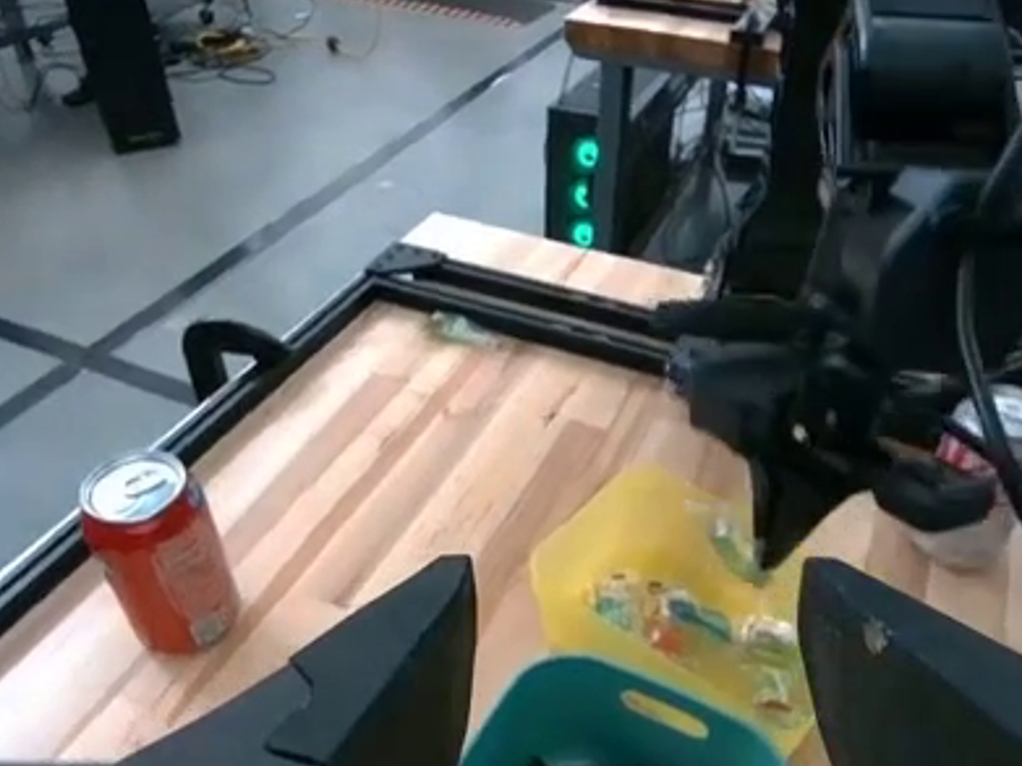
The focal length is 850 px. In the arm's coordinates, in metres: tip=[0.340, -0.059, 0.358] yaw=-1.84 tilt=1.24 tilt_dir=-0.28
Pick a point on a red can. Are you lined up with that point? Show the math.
Red can: at (150, 526)
Spot straight below the gripper: below the picture
Gap right in the picture ≈ -0.225 m
Gap up in the picture ≈ 0.253 m
Picture right, in the arm's axes = (cos(yaw), sin(yaw)) = (cos(-1.84), sin(-1.84)) = (-0.266, -0.964)
Picture up, in the arm's axes = (-sin(yaw), cos(yaw)) = (0.964, -0.266)
Move = gap right × picture right + gap up × picture up = -0.225 × (-0.266, -0.964) + 0.253 × (0.964, -0.266) = (0.304, 0.150) m
Target = tip + move = (0.340, -0.059) + (0.304, 0.150) = (0.644, 0.091) m
Distance to move = √(0.304² + 0.150²) = 0.339 m
Lined up (within 0.02 m)? 0.339 ≥ 0.02, so no
